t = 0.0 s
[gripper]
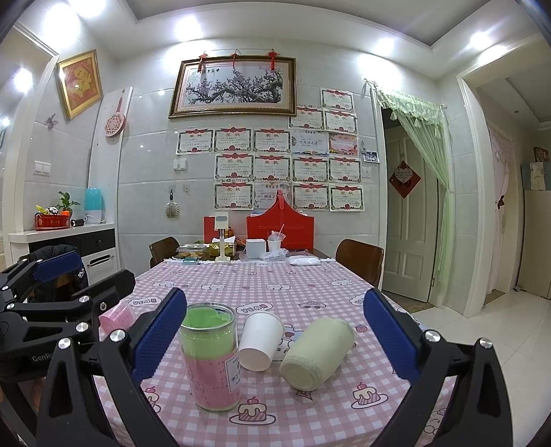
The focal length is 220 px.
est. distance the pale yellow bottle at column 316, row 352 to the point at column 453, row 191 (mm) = 2210
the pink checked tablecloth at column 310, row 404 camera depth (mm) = 209
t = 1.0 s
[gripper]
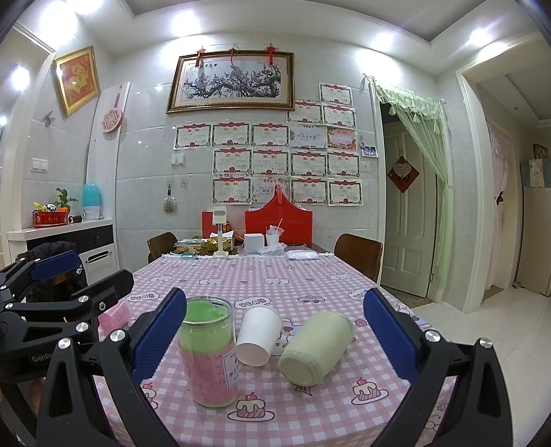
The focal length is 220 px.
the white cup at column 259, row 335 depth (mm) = 291
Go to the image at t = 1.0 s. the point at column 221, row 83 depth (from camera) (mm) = 1378
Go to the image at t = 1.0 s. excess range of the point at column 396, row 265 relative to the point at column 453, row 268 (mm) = 606
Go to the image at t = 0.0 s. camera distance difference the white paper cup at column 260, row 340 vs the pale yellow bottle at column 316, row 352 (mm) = 51
